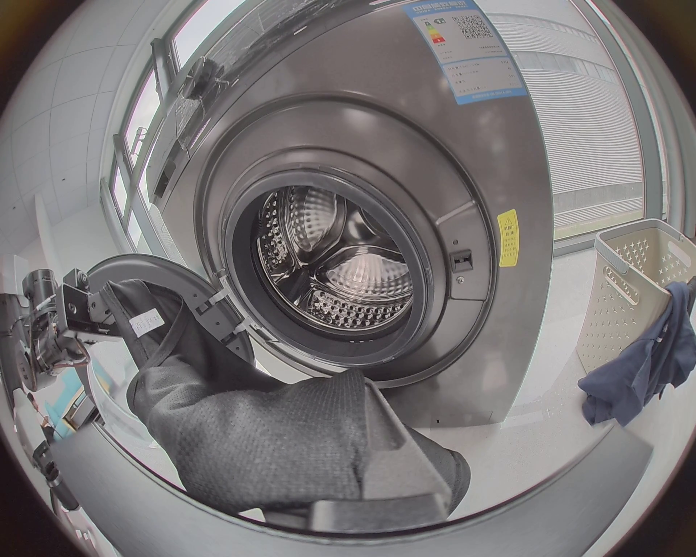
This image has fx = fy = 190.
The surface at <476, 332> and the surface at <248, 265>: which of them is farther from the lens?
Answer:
surface at <248, 265>
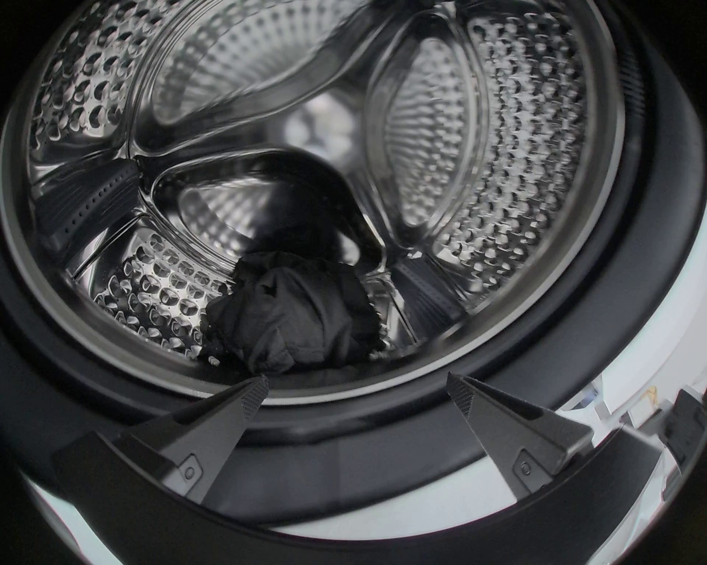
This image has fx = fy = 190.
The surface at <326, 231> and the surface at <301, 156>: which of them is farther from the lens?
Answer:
surface at <326, 231>
